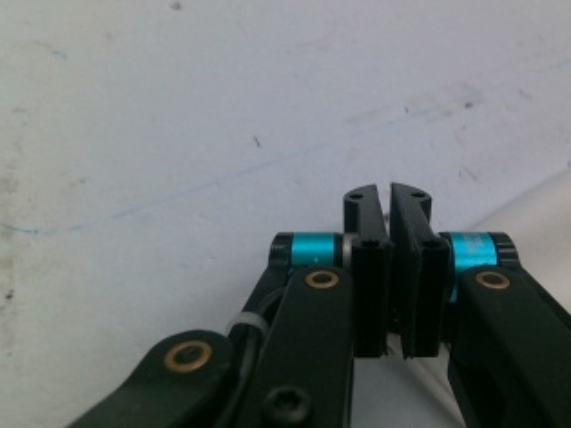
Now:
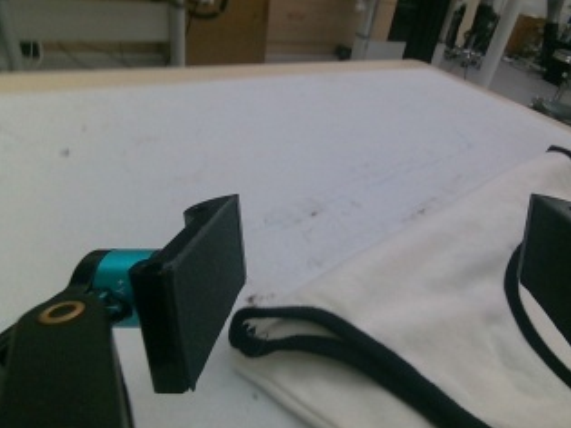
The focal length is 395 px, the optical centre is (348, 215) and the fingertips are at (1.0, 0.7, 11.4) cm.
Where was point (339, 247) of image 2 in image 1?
[502, 156]
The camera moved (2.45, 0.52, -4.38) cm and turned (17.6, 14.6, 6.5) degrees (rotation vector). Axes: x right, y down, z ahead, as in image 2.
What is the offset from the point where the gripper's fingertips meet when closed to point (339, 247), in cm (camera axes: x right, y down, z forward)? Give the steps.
Same point in image 1: (502, 156)
Lens distortion: small
Without the rotation = (502, 156) rotated by (-17.6, -14.6, -6.5) degrees = (393, 268)
Parallax in x = 393 - 339 = 54 px
Pixels from centre = 393 - 348 = 45 px
Depth = (focal length × move right - pixels from centre × move ahead) / parallax = (395 × 2.45 - 45 × (-4.38)) / 54 = (967.75 - (-197.1)) / 54 = 1164.85 / 54 = 21.6 cm
Right of the camera = (x - centre x) × depth / focal length = (339 - 348) × 21.6 / 395 = -0.5 cm
Down from the camera = (y - centre y) × depth / focal length = (247 - 215) × 21.6 / 395 = 1.7 cm
Offset = (right, down, depth) - fingertips = (-0.5, 1.7, 21.6) - (1.0, 0.7, 11.4) = (-1.5, 1.0, 10.2) cm
Between the fingers? no
